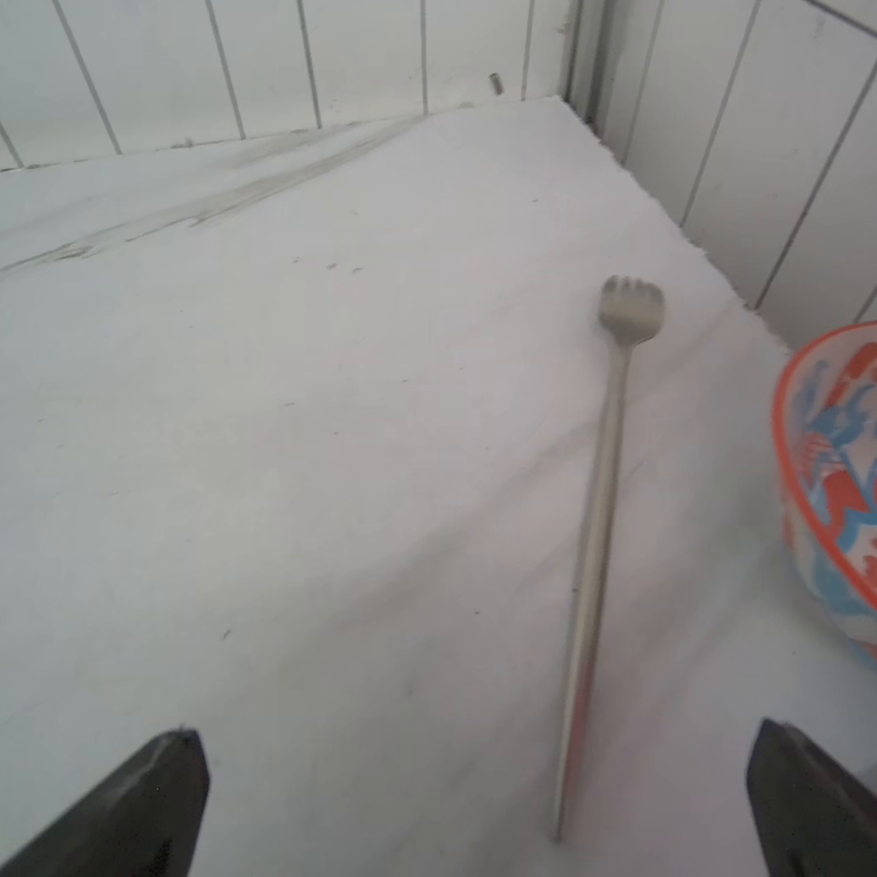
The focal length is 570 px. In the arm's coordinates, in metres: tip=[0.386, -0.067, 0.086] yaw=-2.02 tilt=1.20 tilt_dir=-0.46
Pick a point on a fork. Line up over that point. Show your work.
Fork: at (632, 302)
Going straight down, the gripper lands at: (472, 840)
Error right in the image: about 0.071 m
Error up in the image: about 0.194 m
Image right, in the arm's axes = (cos(yaw), sin(yaw)) = (cos(-2.02), sin(-2.02)) = (-0.434, -0.901)
Image up, in the arm's axes = (-sin(yaw), cos(yaw)) = (0.901, -0.434)
Move = error right * image right + error up * image up = 0.071 * (-0.434, -0.901) + 0.194 * (0.901, -0.434) = (0.144, -0.148) m
Goal = tip + move = (0.386, -0.067) + (0.144, -0.148) = (0.530, -0.215) m
Distance to move = sqrt(0.144^2 + (-0.148)^2) = 0.206 m
Lined up before the move (within 0.02 m)? 0.206 >= 0.02, so no
